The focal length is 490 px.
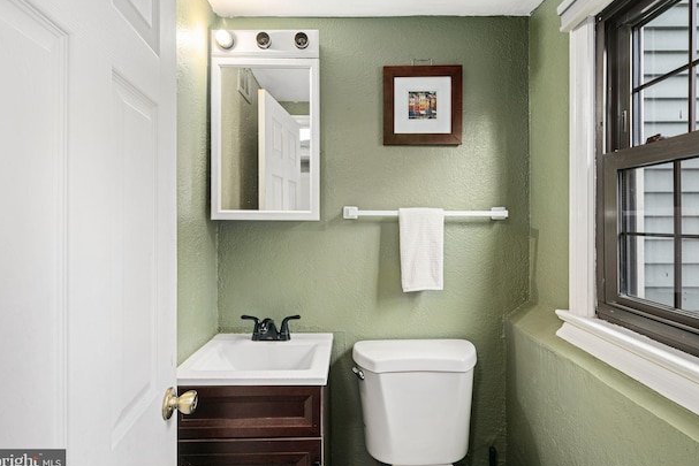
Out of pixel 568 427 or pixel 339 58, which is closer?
pixel 568 427

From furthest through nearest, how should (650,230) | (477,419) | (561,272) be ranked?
(477,419) → (561,272) → (650,230)

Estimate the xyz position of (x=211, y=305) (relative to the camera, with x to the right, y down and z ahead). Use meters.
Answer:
(-0.58, 0.30, 2.03)

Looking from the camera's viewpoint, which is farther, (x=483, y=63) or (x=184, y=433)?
(x=483, y=63)

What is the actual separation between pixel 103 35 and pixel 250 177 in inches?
52.1

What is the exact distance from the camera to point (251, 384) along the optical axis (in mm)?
1551

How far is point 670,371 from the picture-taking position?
111 cm

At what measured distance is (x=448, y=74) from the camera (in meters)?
2.07

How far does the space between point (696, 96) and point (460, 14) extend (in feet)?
3.71

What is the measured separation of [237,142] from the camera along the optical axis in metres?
1.94

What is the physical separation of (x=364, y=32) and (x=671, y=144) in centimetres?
132

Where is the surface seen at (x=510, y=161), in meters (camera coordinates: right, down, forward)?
(0.71, -0.31, 2.11)

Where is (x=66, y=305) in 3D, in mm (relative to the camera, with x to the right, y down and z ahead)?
(-329, 84, 568)

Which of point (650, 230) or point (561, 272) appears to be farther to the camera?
point (561, 272)

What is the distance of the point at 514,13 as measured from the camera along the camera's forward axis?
6.74 feet

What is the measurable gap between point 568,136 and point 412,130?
63 centimetres

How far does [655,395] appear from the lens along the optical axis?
3.80ft

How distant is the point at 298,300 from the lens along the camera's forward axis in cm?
212

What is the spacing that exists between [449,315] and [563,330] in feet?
1.85

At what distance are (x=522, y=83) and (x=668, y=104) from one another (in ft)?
2.80

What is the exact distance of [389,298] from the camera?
83.7 inches

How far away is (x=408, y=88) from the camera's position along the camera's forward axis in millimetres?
2091

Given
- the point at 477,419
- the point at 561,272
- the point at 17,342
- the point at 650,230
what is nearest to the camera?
the point at 17,342
